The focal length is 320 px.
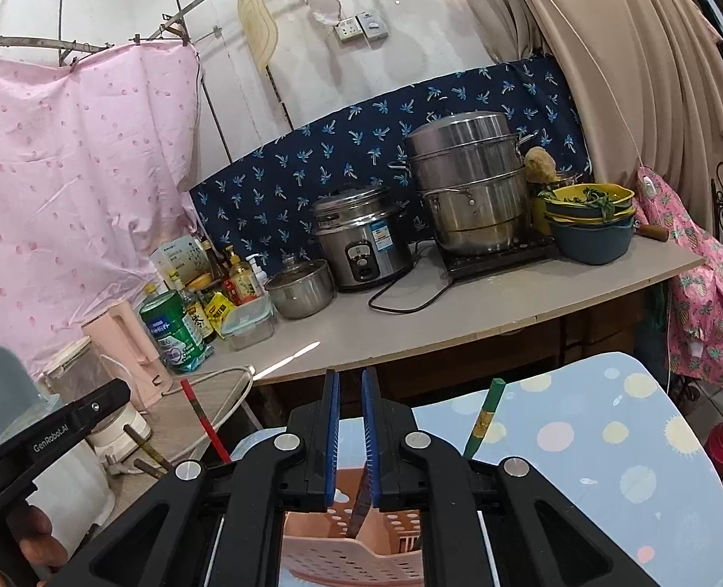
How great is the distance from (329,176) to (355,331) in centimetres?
59.2

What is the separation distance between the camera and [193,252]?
1086 millimetres

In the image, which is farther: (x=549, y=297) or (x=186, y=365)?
(x=186, y=365)

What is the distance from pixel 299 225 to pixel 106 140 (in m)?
0.777

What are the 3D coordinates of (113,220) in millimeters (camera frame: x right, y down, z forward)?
(-757, -231, 744)

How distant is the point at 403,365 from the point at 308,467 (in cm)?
62.1

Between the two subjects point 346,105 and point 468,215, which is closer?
point 468,215

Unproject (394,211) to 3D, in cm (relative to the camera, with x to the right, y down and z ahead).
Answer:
(8.9, -22.1, 83.9)

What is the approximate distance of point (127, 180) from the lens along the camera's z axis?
0.780m

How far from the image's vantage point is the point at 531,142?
838mm

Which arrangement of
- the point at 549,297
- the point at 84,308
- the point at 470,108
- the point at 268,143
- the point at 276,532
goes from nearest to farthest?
the point at 276,532 → the point at 549,297 → the point at 84,308 → the point at 470,108 → the point at 268,143

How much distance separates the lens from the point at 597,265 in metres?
0.562

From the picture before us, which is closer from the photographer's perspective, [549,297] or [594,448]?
[594,448]

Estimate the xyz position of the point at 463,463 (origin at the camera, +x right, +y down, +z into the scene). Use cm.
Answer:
(2.5, 4.1, 6.7)

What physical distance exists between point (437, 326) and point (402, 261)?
31.9cm

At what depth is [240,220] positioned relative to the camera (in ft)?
3.730

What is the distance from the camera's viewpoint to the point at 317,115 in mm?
1033

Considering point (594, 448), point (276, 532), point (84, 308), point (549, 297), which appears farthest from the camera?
point (84, 308)

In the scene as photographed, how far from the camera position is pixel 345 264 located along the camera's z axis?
0.835 m

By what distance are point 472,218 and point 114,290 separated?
948 mm

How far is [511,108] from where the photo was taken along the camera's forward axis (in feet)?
2.759

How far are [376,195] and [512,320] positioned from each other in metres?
0.480

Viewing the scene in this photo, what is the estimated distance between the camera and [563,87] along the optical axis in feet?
2.398
